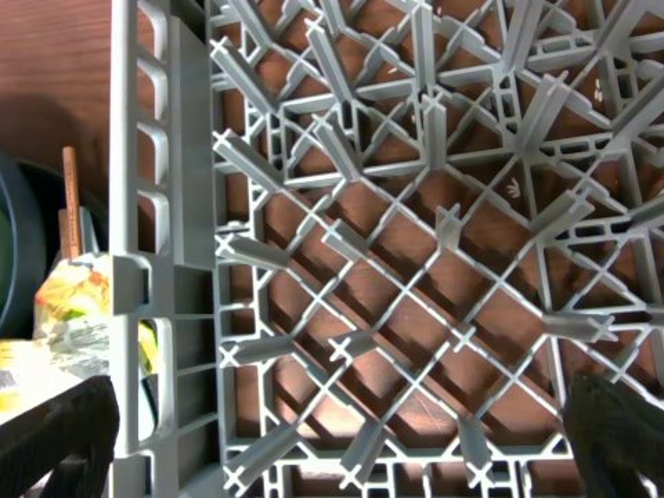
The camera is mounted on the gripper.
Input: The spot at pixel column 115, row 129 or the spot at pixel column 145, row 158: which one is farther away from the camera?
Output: The spot at pixel column 145, row 158.
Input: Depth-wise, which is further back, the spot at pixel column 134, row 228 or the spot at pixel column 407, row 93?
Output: The spot at pixel column 407, row 93.
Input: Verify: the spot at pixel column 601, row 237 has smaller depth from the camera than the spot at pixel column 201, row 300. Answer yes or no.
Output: Yes.
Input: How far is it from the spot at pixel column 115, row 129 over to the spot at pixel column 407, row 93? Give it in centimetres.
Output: ~17.8 centimetres.
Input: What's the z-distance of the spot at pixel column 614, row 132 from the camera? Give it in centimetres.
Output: ~25.0 centimetres.
